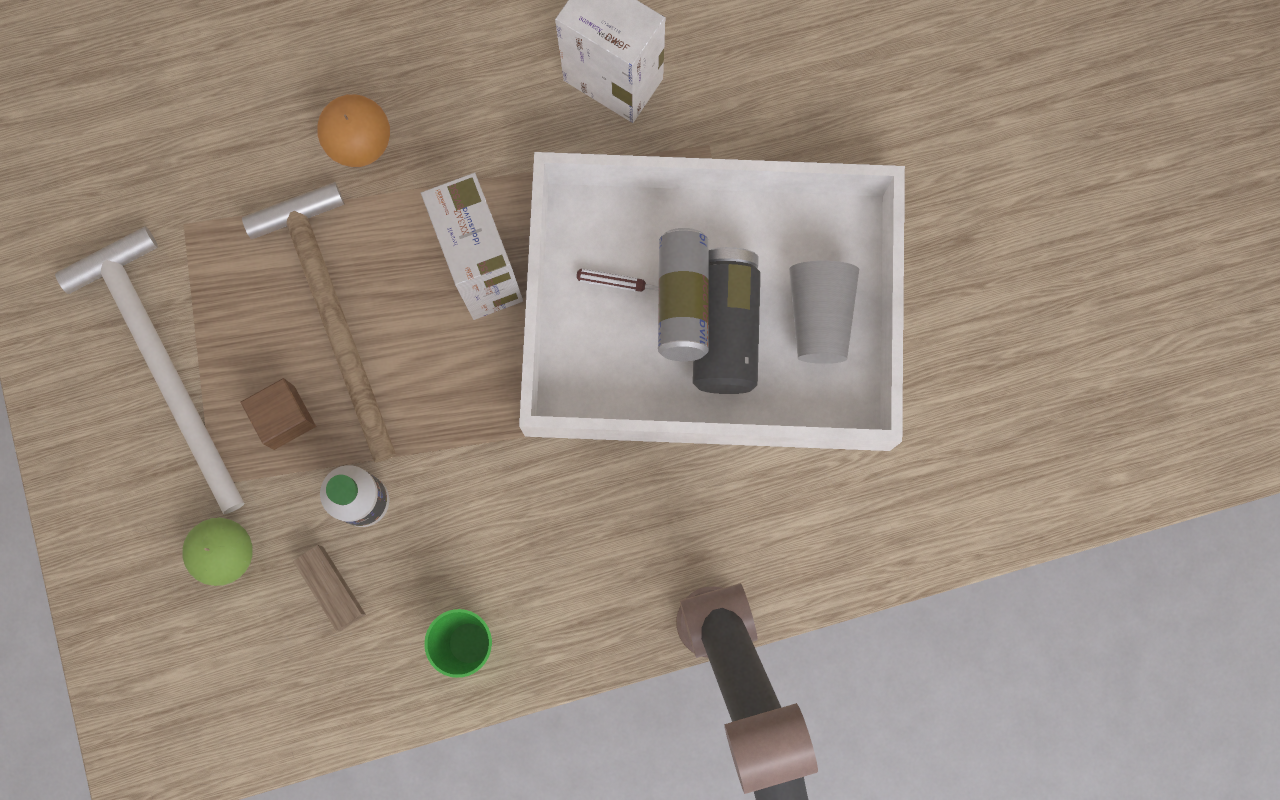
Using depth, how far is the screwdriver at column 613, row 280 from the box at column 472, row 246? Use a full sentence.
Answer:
In the real scene, the screwdriver at column 613, row 280 and the box at column 472, row 246 are separated by 0.20 m, point to point.
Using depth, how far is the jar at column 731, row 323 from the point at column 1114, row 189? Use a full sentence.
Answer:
In the real scene, the jar at column 731, row 323 and the point at column 1114, row 189 are separated by 0.48 m, point to point.
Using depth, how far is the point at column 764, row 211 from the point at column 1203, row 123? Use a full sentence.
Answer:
In the real scene, the point at column 764, row 211 and the point at column 1203, row 123 are separated by 0.51 m, point to point.
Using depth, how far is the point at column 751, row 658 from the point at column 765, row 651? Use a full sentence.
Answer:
In the real scene, the point at column 751, row 658 and the point at column 765, row 651 are separated by 0.97 m, point to point.
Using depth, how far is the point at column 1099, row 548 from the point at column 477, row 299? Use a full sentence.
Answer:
In the real scene, the point at column 1099, row 548 and the point at column 477, row 299 are separated by 1.21 m, point to point.
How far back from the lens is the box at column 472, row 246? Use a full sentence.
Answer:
The depth of the box at column 472, row 246 is 1.43 m.
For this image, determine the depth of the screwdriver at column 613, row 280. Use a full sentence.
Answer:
The z-distance from the camera to the screwdriver at column 613, row 280 is 1.57 m.
